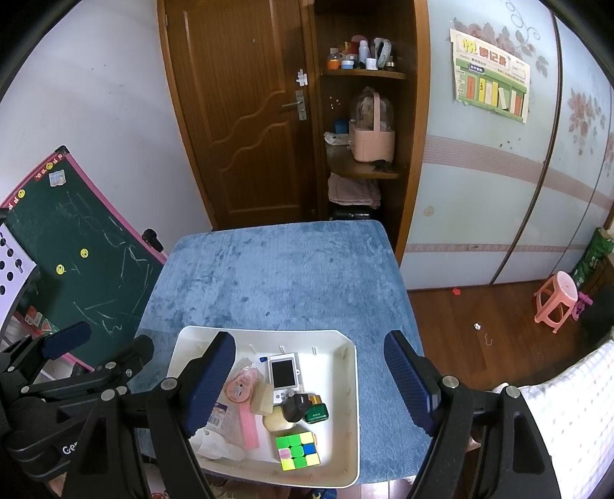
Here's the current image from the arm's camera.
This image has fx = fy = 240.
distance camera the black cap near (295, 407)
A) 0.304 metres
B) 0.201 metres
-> A
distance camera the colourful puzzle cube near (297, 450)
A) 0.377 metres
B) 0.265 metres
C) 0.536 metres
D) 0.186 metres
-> B
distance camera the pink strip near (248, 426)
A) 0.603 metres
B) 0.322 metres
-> B
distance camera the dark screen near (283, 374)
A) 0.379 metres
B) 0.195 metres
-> A
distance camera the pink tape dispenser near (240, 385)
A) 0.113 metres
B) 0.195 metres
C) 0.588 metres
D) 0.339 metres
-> D
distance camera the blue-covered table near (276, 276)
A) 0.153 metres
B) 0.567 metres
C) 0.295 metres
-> B
